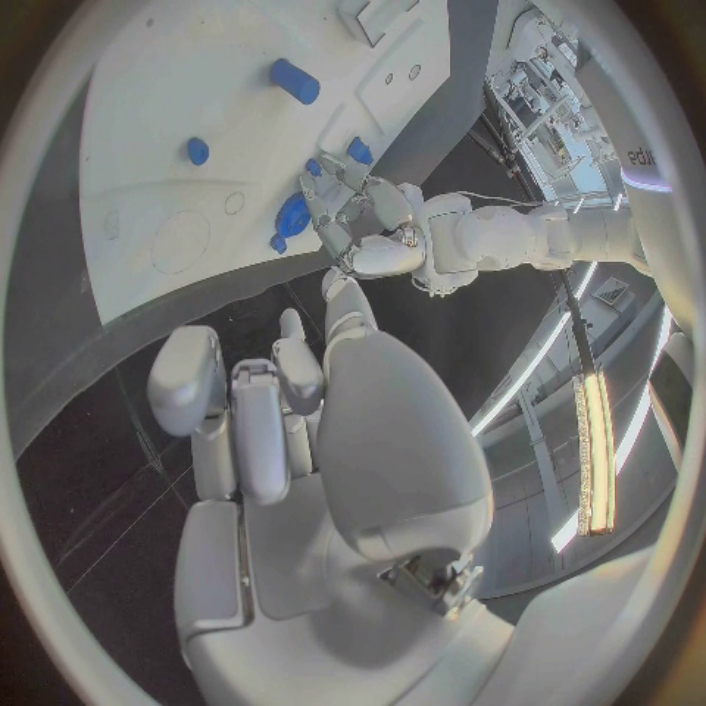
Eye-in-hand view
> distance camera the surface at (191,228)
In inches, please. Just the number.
5.7
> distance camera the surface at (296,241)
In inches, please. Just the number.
12.9
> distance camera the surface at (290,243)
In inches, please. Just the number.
12.5
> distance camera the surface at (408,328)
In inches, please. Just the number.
35.5
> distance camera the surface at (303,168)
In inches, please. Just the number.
7.9
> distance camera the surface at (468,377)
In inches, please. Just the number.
36.7
